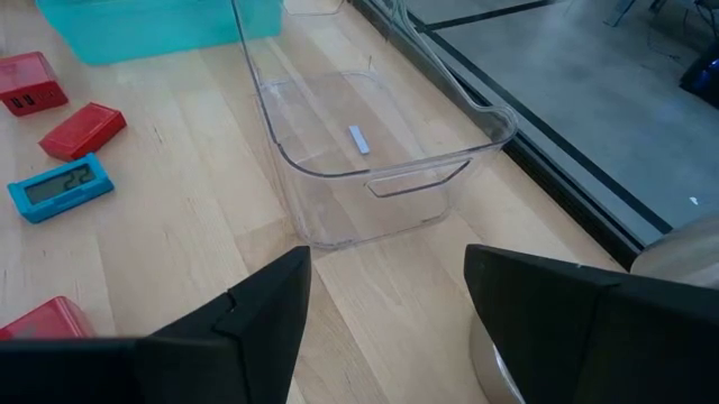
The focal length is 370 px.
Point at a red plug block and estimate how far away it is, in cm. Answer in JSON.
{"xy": [30, 91], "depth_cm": 34.1}
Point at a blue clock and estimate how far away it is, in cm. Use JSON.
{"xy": [58, 190], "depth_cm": 29.2}
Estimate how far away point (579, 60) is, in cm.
220.3
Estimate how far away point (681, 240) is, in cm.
16.4
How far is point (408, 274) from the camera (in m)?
0.29
